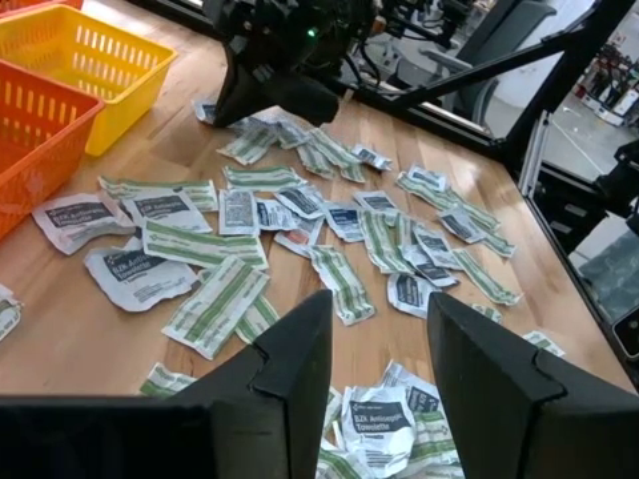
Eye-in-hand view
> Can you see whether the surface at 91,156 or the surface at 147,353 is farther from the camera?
the surface at 91,156
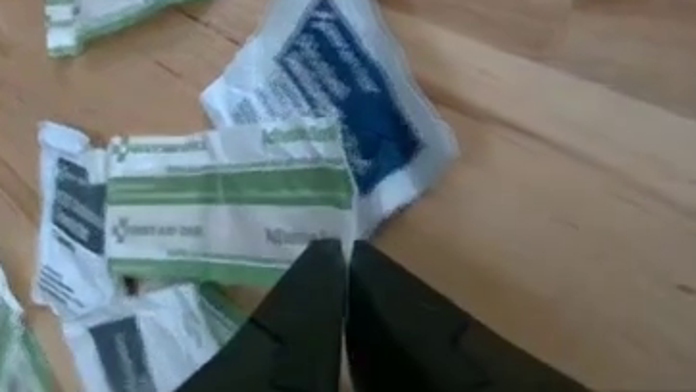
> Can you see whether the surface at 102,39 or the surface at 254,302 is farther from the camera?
the surface at 102,39
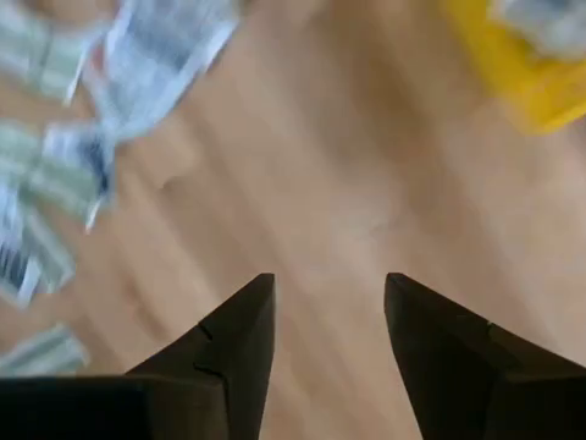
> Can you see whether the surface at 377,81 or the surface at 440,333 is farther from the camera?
the surface at 377,81
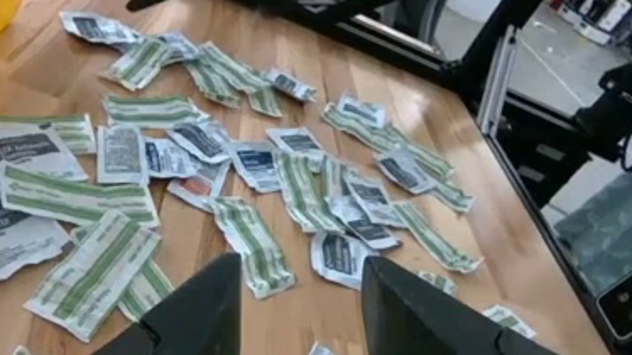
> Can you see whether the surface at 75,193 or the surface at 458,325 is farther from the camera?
the surface at 75,193
